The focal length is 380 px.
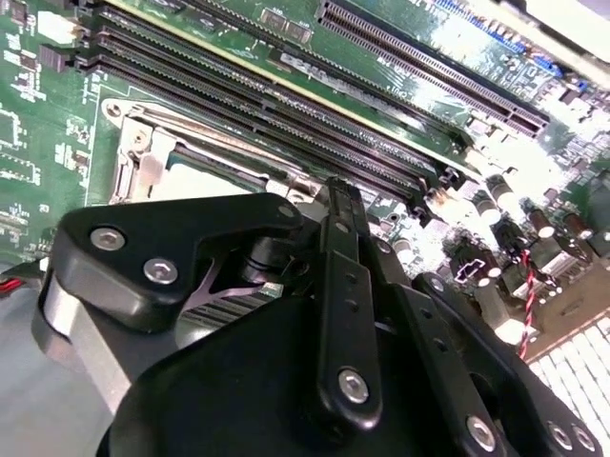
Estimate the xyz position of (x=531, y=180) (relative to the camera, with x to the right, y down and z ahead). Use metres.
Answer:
(0.096, -0.019, 0.158)

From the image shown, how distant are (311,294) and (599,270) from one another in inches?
5.56

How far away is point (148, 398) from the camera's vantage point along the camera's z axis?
0.180 feet

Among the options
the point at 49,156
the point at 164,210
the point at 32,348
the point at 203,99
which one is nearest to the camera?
the point at 164,210

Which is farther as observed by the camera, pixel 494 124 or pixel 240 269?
pixel 494 124

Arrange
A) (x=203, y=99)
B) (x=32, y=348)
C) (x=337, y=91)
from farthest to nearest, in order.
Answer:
(x=32, y=348), (x=203, y=99), (x=337, y=91)

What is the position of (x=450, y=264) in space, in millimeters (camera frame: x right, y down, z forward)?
(71, 18, 184)

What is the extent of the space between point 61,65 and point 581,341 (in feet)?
0.73

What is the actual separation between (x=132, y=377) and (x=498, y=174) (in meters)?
0.15

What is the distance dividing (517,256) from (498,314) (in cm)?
3.4

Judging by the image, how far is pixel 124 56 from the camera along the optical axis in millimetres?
136

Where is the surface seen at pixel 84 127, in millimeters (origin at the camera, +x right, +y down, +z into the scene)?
(-91, -41, 154)

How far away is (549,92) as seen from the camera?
0.14m

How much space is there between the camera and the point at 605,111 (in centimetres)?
13.9

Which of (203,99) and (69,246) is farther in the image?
(203,99)

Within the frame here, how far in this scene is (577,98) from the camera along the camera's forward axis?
137 millimetres

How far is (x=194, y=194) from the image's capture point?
163 millimetres

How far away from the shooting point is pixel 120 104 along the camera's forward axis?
5.75 inches

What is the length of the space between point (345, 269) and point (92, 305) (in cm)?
5.6

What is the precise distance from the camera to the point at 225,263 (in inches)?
4.28

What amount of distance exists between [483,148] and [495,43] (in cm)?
3.9

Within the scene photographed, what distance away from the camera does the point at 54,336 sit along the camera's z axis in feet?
0.26

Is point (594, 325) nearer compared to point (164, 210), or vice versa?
point (164, 210)
